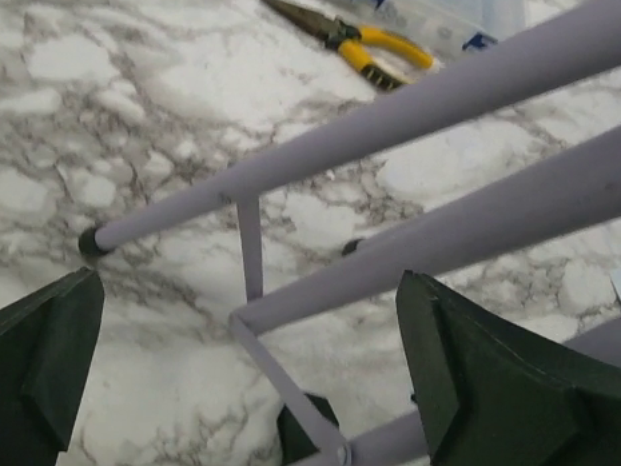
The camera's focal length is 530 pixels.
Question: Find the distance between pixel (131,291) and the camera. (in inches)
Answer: 12.3 inches.

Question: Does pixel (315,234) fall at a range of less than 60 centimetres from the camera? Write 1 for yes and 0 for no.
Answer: 1

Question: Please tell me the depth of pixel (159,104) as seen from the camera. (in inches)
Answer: 14.2 inches.

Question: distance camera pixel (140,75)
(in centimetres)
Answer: 36.2 centimetres.

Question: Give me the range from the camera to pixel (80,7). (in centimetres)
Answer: 35.8 centimetres.

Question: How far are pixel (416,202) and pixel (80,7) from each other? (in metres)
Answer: 0.295 metres.

